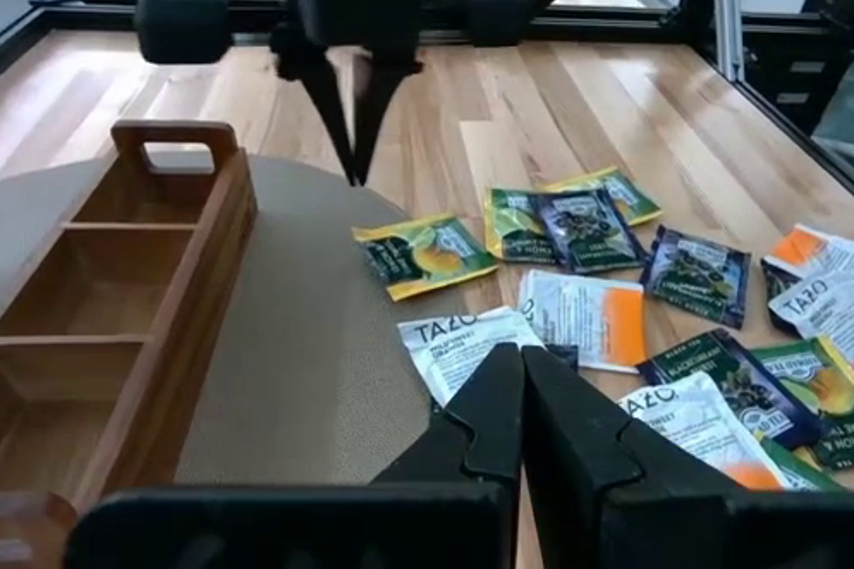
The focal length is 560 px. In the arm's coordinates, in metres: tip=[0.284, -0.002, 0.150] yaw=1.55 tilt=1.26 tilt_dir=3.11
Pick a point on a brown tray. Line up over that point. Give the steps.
Brown tray: pixel (97, 308)
Spot straight below the gripper: below the image
Offset right in the image ≈ -0.211 m
Offset up in the image ≈ 0.148 m
Image right, in the arm's axes = (cos(yaw), sin(yaw)) = (cos(1.55), sin(1.55)) = (0.021, 1.000)
Image up, in the arm's axes = (-sin(yaw), cos(yaw)) = (-1.000, 0.021)
Move = offset right * image right + offset up * image up = -0.211 * (0.021, 1.000) + 0.148 * (-1.000, 0.021) = (-0.152, -0.208) m
Goal = tip + move = (0.284, -0.002) + (-0.152, -0.208) = (0.132, -0.210) m
Distance to move = sqrt((-0.152)^2 + (-0.208)^2) = 0.258 m
Already lined up (within 0.02 m)? 0.258 >= 0.02, so no
